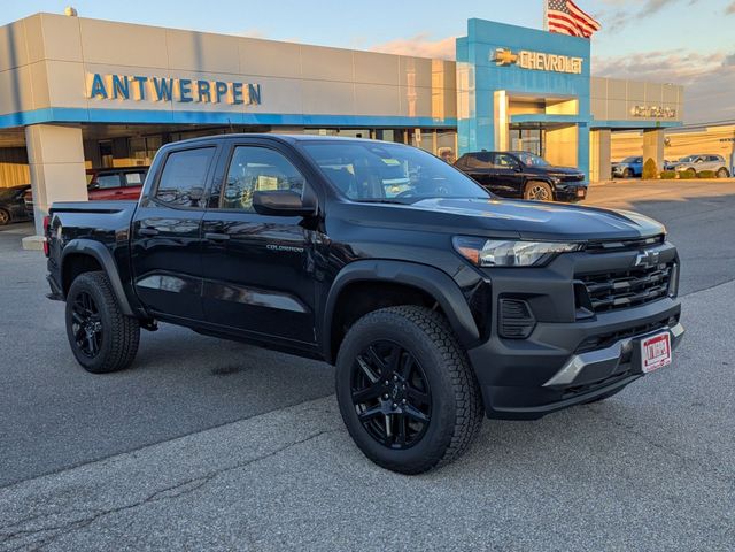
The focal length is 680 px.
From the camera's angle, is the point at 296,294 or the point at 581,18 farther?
the point at 581,18

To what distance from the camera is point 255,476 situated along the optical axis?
3.68 meters

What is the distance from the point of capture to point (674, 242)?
42.8 ft

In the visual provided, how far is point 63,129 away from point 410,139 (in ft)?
44.1

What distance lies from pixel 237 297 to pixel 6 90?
15556 mm

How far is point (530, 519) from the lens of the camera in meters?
3.16

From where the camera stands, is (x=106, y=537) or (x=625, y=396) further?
(x=625, y=396)

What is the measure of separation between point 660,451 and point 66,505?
3.21 m

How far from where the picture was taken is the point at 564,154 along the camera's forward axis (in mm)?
31500

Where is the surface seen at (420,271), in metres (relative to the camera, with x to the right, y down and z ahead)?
(0.27, -0.02, 3.48)

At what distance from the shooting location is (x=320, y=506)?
3.33 meters

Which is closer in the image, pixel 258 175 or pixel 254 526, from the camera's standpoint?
pixel 254 526

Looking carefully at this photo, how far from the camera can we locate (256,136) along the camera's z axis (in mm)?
4652

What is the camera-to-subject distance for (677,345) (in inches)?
153

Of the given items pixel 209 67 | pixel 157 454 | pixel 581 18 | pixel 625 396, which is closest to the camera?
pixel 157 454

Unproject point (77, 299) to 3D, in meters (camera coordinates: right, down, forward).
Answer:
(-2.48, 0.20, 5.84)

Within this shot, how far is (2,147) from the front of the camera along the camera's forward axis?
1265 inches

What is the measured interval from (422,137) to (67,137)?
46.3ft

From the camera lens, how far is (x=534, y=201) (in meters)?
4.57

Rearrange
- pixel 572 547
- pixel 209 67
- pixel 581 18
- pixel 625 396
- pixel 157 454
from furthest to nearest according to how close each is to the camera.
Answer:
pixel 581 18, pixel 209 67, pixel 625 396, pixel 157 454, pixel 572 547

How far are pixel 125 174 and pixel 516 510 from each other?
659 inches

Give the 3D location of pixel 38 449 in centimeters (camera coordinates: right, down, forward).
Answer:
(-198, 104, 412)

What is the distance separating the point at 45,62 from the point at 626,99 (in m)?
30.9
